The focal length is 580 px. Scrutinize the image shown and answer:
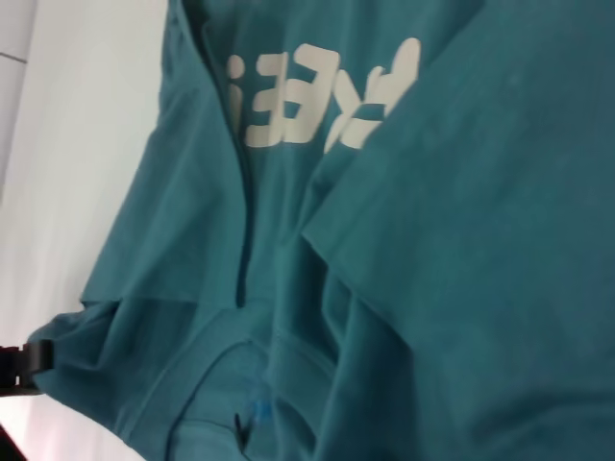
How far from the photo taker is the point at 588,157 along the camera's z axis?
7.70 inches

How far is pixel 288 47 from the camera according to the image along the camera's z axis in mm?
329

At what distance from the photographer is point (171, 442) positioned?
1.224ft

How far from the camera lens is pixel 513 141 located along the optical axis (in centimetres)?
21.5

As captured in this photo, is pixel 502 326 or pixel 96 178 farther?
pixel 96 178

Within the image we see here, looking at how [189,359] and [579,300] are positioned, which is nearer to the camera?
[579,300]

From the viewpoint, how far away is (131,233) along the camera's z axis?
1.299ft

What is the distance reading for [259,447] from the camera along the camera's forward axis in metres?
0.301

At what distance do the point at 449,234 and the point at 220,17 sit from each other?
24.3 centimetres

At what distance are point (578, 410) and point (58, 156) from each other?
0.579 meters

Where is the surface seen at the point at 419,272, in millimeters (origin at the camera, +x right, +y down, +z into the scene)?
(43, 16, 237)

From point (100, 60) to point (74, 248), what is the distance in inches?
7.17

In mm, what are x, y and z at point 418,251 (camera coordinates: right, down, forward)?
(43, 7, 238)

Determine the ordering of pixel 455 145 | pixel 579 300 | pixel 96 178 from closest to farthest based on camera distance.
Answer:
1. pixel 579 300
2. pixel 455 145
3. pixel 96 178

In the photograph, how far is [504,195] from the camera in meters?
0.216

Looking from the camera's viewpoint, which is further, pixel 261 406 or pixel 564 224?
pixel 261 406

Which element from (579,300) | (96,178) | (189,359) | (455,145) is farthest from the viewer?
(96,178)

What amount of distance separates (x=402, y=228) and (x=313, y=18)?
0.141 m

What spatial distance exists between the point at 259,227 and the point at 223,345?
0.248ft

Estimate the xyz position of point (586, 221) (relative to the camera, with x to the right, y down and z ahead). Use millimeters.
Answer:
(90, -4, 194)

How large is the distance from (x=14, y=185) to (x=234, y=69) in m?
0.503

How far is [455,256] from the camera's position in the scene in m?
0.227

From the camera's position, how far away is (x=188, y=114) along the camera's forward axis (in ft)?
1.256
